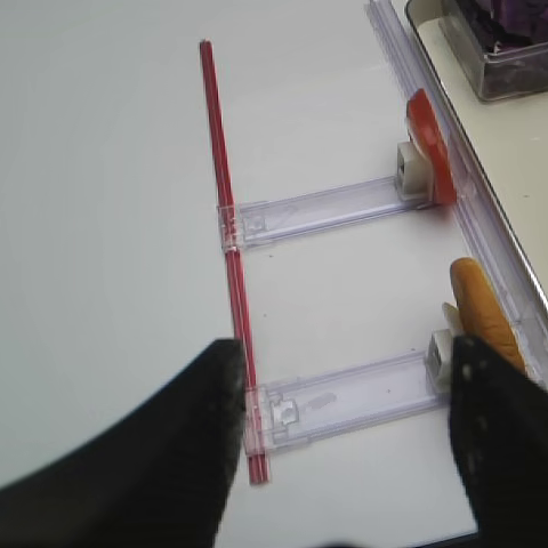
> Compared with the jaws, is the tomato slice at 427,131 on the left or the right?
Right.
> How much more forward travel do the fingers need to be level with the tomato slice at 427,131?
Roughly 10.4 inches.
